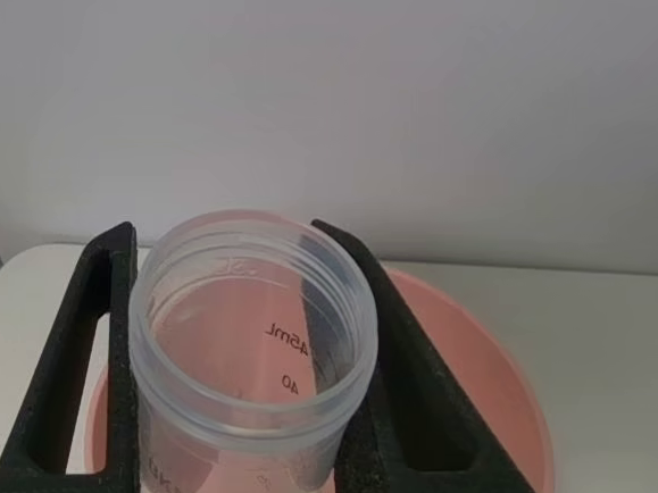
### Depth difference? pixel x=649, y=214 vs. pixel x=31, y=33. Report lengths in centimetres. Just the number.
7.6

### What distance separates pixel x=218, y=15 from the camera, in centimetres? Just the number.
28.7

### Depth of pixel x=401, y=260 from the viewer, in centimetres? Just the number.
39.3

### If you measured from the camera, would pixel x=573, y=352 or pixel x=521, y=41 be closer?
pixel x=521, y=41

### Pixel x=521, y=41 from pixel x=401, y=260, distance, in centimetres? Just the number.
13.1

